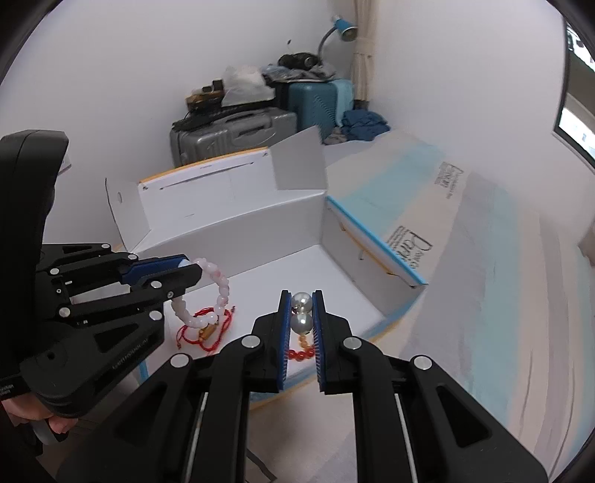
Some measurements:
The pearl earrings @ <300, 321> sits 11.6 cm from the camera.
For the point at <273, 119> versus the point at <260, 305>, closer to the camera is the point at <260, 305>.
Comparing how far the point at <228, 278> and the point at <450, 101> are from the camera, the farther is the point at <450, 101>.
Of the point at <169, 140> and the point at <298, 402>, the one nearer the lens is the point at <298, 402>.
In camera coordinates, the point at <312, 242> has a depth of 45.8 cm.
